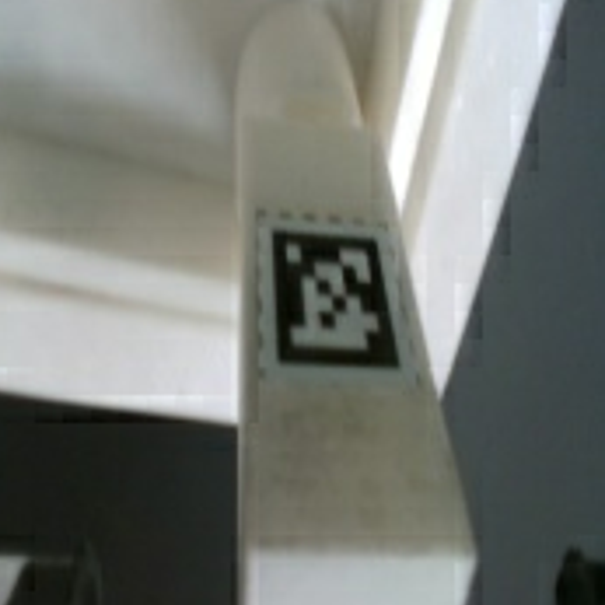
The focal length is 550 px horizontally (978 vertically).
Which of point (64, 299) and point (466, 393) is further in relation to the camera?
point (466, 393)

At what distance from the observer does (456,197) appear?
0.460 feet

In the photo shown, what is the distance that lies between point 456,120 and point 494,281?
0.069 m

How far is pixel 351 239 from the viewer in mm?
103

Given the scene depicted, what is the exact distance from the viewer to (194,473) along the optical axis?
21.2 cm

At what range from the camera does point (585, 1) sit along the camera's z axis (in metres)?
0.156

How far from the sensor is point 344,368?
88mm

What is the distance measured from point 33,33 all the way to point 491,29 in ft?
0.371

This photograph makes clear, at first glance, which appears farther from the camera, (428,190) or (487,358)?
(487,358)

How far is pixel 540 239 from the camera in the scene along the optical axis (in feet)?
0.611

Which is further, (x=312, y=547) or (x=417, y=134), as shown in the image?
(x=417, y=134)

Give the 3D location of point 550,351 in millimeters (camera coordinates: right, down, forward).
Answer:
(92, 10, 207)

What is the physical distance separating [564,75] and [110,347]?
137mm

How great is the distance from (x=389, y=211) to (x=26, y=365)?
10.1cm

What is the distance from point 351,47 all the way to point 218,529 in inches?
5.01

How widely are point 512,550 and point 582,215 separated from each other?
103 millimetres

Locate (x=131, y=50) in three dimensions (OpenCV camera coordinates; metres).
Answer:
(-0.045, -0.038, 0.146)

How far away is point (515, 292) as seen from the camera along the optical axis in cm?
19.4

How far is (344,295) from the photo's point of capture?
96 millimetres

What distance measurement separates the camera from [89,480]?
0.681ft

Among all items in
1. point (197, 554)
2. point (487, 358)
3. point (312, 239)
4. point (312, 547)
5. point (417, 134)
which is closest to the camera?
point (312, 547)

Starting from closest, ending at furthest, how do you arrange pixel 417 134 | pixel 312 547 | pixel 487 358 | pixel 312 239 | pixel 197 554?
pixel 312 547
pixel 312 239
pixel 417 134
pixel 487 358
pixel 197 554

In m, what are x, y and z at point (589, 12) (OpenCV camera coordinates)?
(0.081, -0.046, 0.158)
